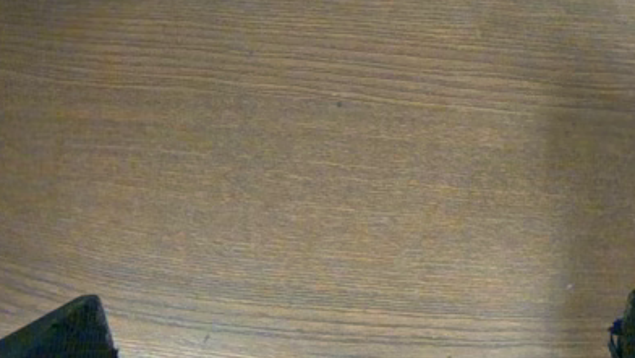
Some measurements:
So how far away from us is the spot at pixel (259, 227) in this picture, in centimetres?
Approx. 37.2 cm.

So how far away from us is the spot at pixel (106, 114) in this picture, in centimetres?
Approx. 40.2 cm.

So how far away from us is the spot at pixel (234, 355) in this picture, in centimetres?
Approx. 36.9 cm.

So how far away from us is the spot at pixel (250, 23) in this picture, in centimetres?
Approx. 38.5 cm.

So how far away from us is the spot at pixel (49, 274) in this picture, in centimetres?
Approx. 40.1 cm.

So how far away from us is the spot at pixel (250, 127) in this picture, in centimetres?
Approx. 37.9 cm.

